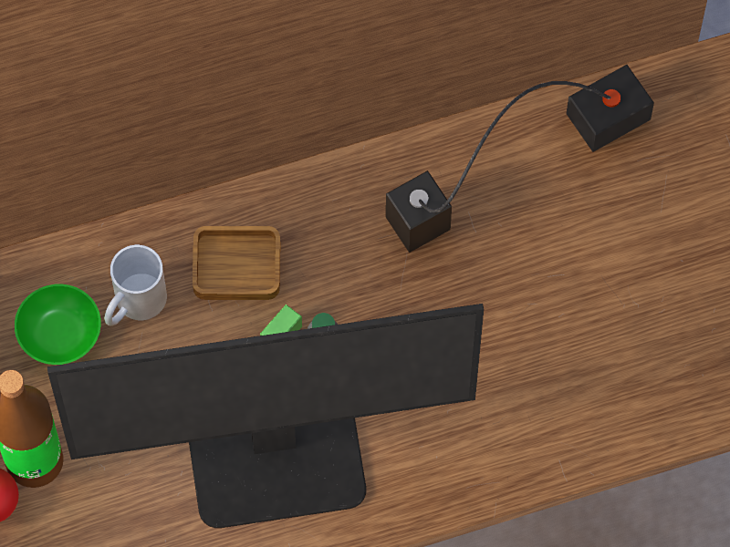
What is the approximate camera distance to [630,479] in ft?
13.66

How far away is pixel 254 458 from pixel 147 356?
448 mm

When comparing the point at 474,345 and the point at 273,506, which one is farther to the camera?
the point at 273,506

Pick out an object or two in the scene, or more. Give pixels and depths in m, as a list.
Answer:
- bottle [27,433]: 3.967 m
- monitor [271,407]: 3.964 m

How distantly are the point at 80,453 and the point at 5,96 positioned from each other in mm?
700

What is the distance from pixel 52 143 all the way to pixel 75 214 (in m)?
0.28

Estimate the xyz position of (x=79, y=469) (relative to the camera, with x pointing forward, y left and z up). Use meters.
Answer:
(4.156, 0.373, -0.256)

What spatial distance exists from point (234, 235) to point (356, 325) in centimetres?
55.7

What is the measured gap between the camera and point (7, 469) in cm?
412.6

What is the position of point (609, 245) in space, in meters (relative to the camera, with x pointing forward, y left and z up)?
(4.274, -0.328, 0.037)

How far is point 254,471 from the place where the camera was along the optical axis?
4144 millimetres

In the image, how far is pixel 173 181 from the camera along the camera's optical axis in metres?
4.95

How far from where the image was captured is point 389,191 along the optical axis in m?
4.21

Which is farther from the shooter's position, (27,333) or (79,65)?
(79,65)

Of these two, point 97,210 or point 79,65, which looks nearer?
point 79,65

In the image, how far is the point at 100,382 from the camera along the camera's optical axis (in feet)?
12.43

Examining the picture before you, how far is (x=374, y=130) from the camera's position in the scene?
16.472ft

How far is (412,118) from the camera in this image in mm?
5023
